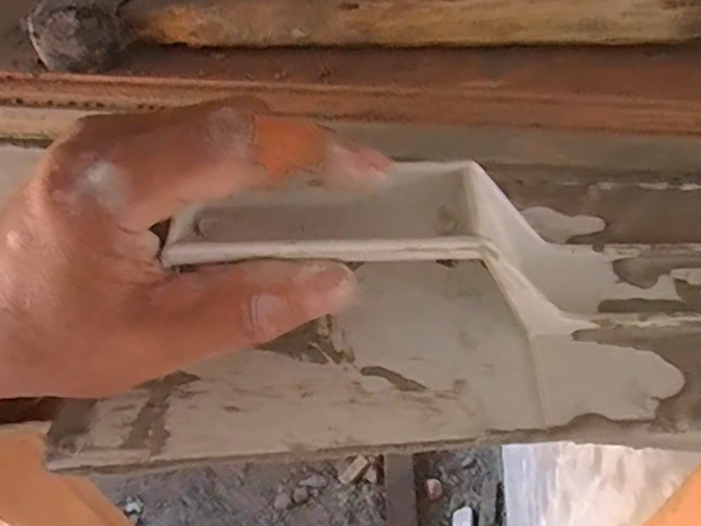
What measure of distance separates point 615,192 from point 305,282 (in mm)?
137

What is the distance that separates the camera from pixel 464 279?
222 mm

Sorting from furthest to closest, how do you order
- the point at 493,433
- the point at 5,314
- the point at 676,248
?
1. the point at 676,248
2. the point at 493,433
3. the point at 5,314

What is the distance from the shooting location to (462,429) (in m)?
0.193

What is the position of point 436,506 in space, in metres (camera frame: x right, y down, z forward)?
(0.324, 0.919, 2.389)

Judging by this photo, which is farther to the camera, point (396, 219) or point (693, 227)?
point (693, 227)

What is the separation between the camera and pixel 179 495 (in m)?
2.458

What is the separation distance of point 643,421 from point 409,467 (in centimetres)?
247.8

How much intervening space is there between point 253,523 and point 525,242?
2440mm

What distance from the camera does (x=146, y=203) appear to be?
0.511ft

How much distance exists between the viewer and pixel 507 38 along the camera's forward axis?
0.244 metres

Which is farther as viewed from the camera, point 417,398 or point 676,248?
point 676,248

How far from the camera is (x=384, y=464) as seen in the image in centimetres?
247.6

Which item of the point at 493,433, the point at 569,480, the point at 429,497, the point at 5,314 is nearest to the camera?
the point at 5,314

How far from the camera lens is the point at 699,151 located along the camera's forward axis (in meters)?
0.236

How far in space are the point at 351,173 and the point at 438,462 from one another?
2529mm

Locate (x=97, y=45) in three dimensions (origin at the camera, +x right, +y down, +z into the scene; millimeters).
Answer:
(-100, -86, 249)

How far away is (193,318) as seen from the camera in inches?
6.60

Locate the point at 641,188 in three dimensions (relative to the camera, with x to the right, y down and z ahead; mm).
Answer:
(112, -29, 238)

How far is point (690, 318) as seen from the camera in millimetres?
203

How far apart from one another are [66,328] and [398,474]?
2504mm

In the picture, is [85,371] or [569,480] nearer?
[85,371]

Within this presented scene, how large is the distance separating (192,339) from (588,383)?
122 mm
